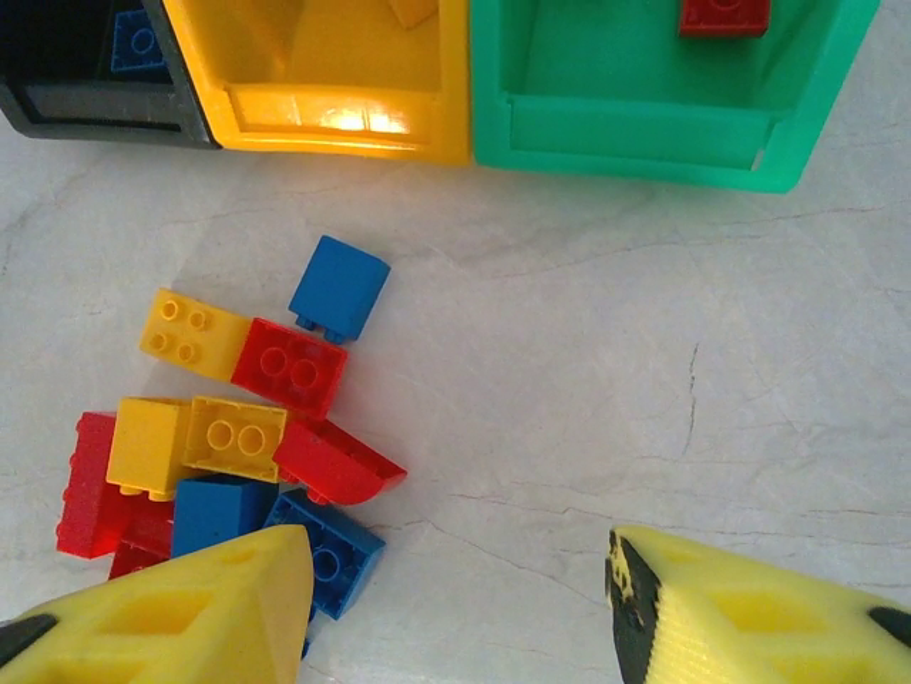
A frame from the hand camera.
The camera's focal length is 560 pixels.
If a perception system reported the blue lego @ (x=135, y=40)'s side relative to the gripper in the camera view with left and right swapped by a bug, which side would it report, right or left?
right

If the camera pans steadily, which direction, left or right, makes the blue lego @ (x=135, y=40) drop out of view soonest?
right

